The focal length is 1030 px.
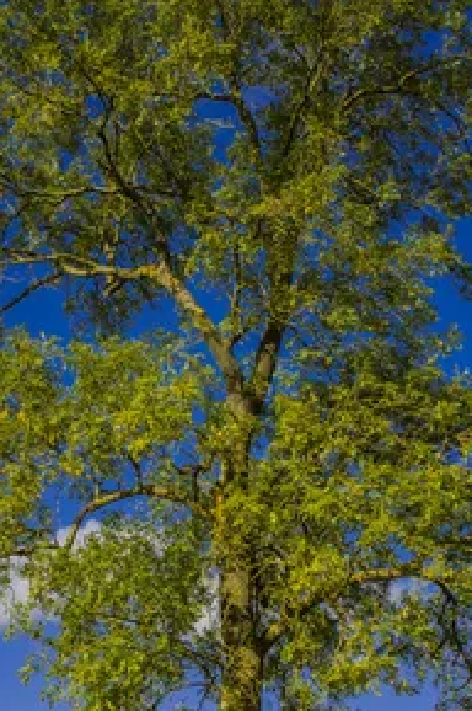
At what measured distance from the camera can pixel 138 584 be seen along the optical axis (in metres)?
16.7

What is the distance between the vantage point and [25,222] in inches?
961

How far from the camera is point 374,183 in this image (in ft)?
79.4

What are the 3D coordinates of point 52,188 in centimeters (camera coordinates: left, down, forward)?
(400, -362, 2317)

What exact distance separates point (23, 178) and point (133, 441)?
9.16 m

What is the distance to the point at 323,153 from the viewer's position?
72.5ft

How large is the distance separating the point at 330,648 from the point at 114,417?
5860 mm

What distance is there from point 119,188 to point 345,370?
22.1ft

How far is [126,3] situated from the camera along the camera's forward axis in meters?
22.2

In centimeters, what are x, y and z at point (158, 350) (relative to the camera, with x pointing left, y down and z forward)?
(138, -7, 1854)

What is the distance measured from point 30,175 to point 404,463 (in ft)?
36.7

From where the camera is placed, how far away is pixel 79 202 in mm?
24541

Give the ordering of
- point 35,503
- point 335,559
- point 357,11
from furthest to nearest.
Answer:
point 357,11 → point 35,503 → point 335,559

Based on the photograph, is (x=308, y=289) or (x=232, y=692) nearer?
(x=232, y=692)

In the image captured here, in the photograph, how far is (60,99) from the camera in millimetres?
21805

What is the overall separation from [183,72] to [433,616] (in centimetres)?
1231

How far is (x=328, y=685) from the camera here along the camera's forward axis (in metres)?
15.8

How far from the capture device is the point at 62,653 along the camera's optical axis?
16632 mm

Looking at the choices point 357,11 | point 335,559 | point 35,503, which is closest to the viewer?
point 335,559

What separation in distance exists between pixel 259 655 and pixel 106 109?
1162 cm

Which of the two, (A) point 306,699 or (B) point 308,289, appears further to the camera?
(B) point 308,289

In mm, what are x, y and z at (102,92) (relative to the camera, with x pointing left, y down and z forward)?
(2739, -5376, 21904)

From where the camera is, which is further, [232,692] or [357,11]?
[357,11]
